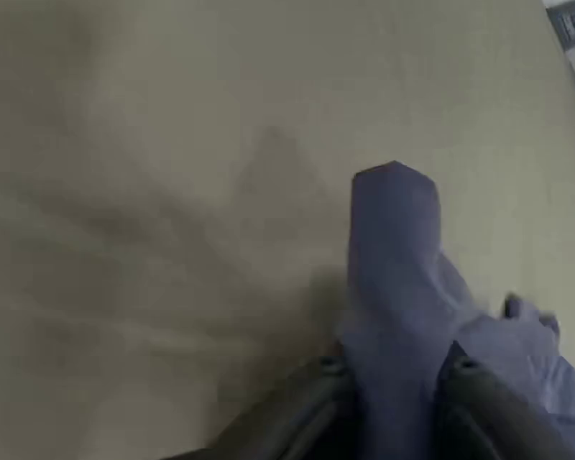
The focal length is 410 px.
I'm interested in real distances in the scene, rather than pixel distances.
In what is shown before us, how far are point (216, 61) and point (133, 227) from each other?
0.058 metres

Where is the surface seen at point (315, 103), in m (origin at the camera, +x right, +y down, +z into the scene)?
(0.010, -0.050, 0.155)

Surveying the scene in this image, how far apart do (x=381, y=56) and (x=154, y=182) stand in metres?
0.138

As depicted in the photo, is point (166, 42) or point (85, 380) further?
point (166, 42)

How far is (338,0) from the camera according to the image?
0.547 ft

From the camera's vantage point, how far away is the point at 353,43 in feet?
0.572

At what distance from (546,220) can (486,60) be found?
22.1 centimetres

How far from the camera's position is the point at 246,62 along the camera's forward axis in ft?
0.431

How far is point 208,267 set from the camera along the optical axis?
0.391 ft

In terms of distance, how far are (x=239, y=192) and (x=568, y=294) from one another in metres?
0.556

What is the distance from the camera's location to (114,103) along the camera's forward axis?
101mm

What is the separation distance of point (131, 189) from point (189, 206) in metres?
0.018

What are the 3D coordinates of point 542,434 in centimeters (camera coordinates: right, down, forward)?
(4.4, 4.0, 6.0)

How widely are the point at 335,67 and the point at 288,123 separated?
1.62 inches

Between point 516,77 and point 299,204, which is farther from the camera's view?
point 516,77

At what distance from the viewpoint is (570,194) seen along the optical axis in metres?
0.562

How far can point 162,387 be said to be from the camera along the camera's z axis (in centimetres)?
10.4

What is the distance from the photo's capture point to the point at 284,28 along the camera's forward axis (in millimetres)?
144

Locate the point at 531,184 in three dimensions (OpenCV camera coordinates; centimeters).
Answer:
(26.3, -4.6, 38.4)

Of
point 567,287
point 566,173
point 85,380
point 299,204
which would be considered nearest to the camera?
point 85,380

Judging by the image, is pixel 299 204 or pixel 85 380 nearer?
pixel 85 380

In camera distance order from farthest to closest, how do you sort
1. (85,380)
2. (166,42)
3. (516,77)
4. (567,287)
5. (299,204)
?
(567,287)
(516,77)
(299,204)
(166,42)
(85,380)

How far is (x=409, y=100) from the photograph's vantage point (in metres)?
0.207
